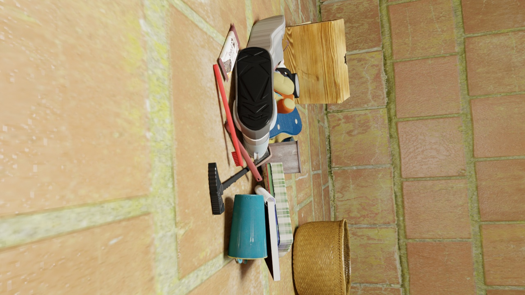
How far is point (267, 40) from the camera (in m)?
0.99
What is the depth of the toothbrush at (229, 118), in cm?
76.2
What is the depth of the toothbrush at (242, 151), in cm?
83.9
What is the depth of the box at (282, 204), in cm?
92.5
